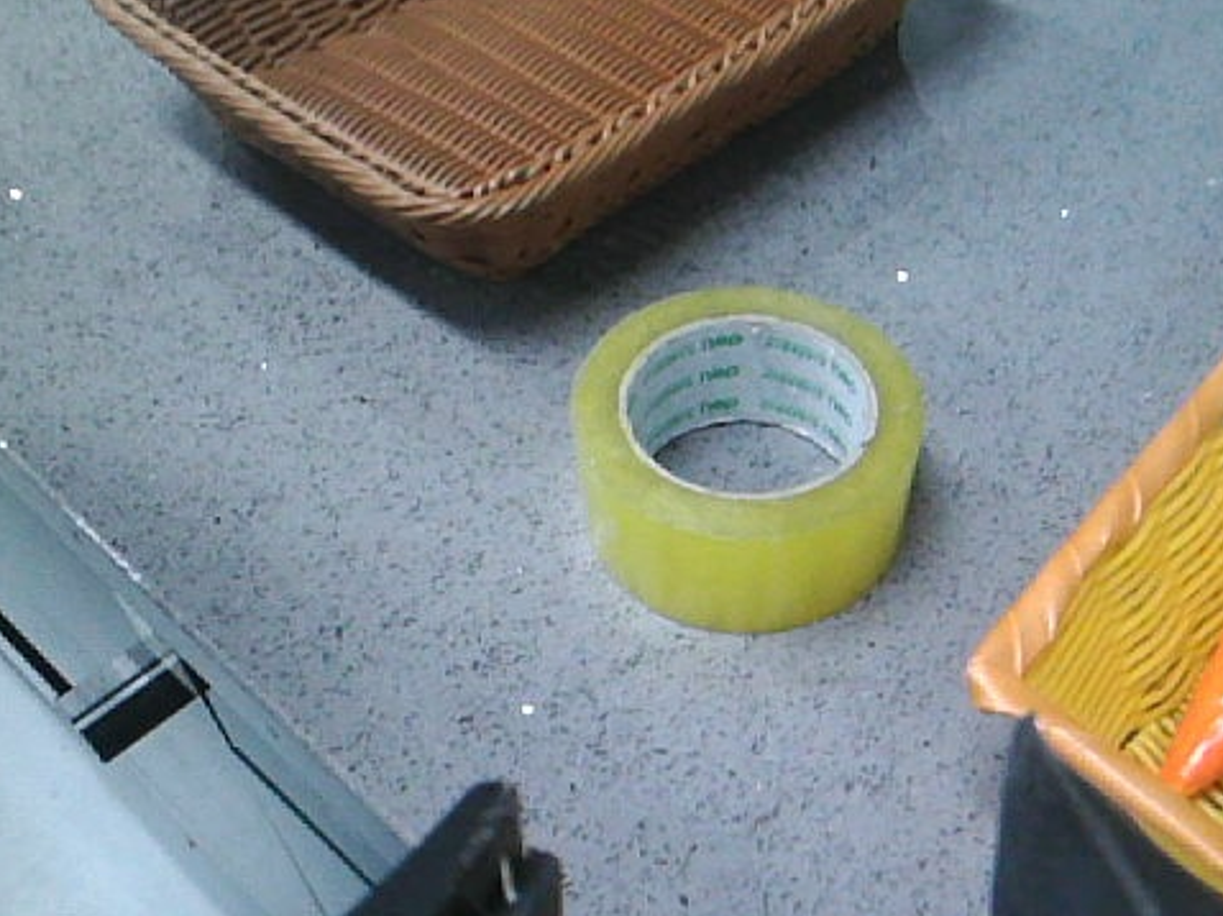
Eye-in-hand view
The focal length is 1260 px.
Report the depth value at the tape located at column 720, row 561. ~37.0 cm
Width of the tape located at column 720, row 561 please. ~10.2 cm
